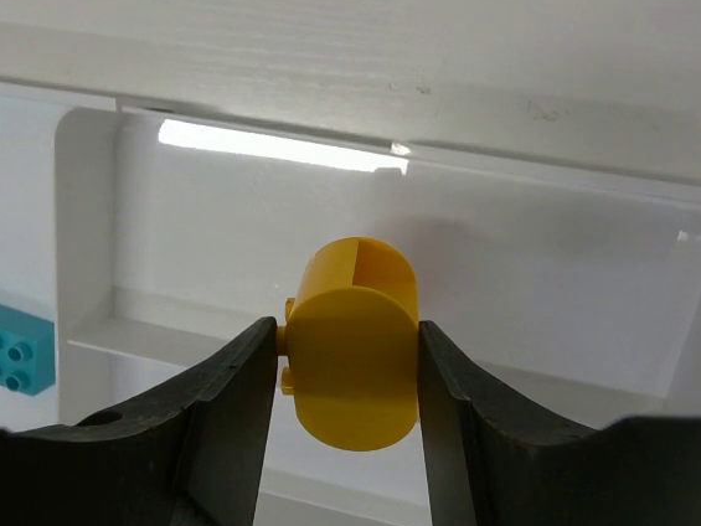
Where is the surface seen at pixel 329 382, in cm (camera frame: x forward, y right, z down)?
(14.8, -0.6, 3.6)

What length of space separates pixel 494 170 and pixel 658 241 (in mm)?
71

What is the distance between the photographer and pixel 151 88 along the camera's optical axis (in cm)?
21.5

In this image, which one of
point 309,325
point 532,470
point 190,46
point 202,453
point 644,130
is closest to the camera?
point 532,470

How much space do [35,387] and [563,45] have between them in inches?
11.25

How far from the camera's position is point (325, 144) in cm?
20.1

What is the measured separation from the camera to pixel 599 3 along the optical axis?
0.581 feet

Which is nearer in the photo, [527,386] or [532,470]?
[532,470]

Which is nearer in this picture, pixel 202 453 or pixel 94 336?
pixel 202 453

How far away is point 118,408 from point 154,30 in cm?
18.4

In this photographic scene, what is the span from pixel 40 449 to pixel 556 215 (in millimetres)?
190

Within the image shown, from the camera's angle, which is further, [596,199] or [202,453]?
[596,199]

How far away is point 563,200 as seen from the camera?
192 mm

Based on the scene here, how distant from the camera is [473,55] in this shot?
189 mm

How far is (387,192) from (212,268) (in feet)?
0.290

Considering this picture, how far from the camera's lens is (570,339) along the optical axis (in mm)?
204

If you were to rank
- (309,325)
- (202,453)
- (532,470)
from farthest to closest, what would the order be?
(309,325)
(202,453)
(532,470)

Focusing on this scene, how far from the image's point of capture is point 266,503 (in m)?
0.250

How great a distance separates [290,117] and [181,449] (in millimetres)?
162

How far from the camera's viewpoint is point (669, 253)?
7.45 inches

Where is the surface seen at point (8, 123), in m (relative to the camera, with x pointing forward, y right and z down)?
(0.232, -0.161, -0.066)

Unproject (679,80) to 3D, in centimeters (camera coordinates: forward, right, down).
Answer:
(17.7, 12.3, -6.9)

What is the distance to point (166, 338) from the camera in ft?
0.756
